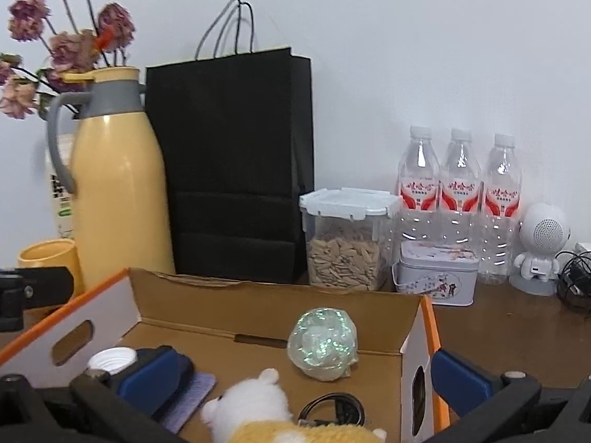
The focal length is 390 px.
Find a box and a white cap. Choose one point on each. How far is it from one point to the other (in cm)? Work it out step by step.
Box: pixel (347, 224), depth: about 48.9 cm
White cap: pixel (501, 140), depth: about 49.8 cm
Offset in the image plane: about 26.6 cm
Depth offset = 49.8 - 48.9 = 0.9 cm
Distance = sqrt(offset in the image plane^2 + depth offset^2) = sqrt(26.6^2 + 0.9^2) = 26.6 cm
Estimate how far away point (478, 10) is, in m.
0.465
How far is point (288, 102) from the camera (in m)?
0.470
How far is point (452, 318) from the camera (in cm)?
46.1
